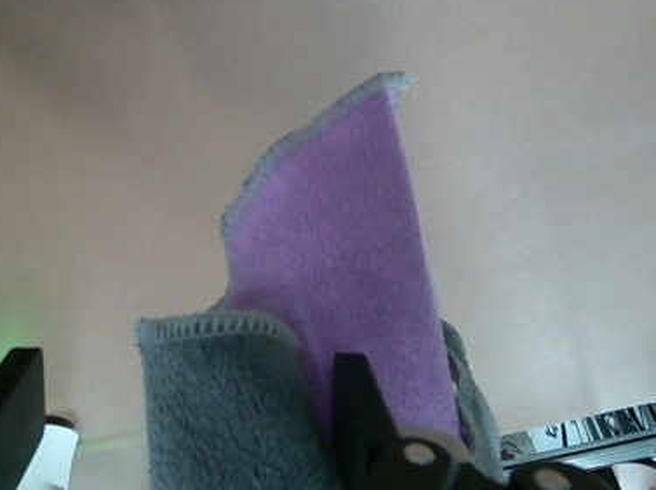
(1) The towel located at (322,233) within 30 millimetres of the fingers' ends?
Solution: Nope
